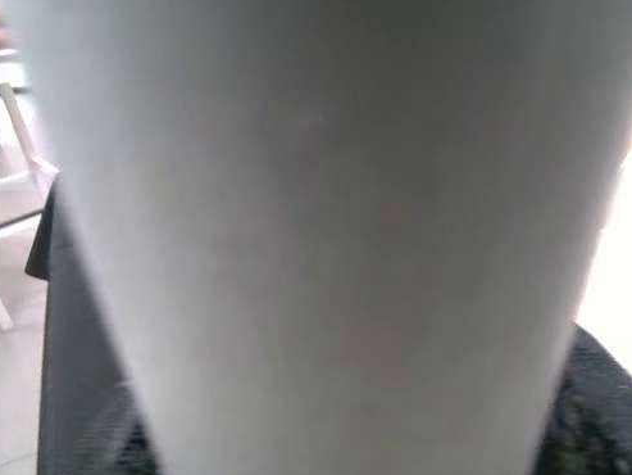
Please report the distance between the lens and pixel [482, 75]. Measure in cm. 4.0 cm
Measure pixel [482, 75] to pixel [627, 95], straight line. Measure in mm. 16 mm
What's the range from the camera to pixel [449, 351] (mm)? 51 mm
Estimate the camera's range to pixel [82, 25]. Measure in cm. 4.3 cm
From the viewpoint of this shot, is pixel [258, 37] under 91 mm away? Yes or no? Yes
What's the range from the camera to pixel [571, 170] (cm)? 4.6 cm
